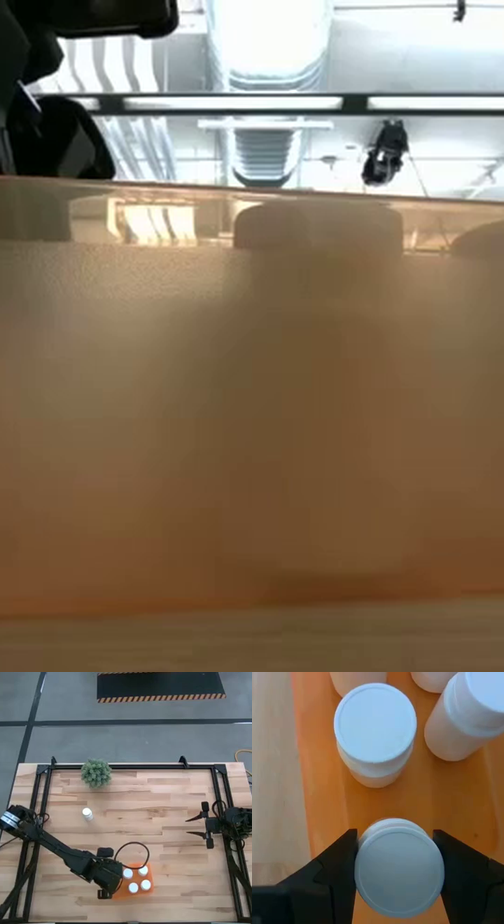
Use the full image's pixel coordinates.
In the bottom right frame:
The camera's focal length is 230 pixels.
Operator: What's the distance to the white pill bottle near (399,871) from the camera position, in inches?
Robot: 3.3 inches
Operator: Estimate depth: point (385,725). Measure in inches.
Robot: 3.8 inches
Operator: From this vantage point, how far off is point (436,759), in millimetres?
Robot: 174 millimetres
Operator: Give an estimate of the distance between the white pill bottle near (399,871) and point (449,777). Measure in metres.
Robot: 0.108 metres
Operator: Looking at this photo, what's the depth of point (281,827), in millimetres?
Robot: 170 millimetres
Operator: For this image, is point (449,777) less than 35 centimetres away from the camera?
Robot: yes
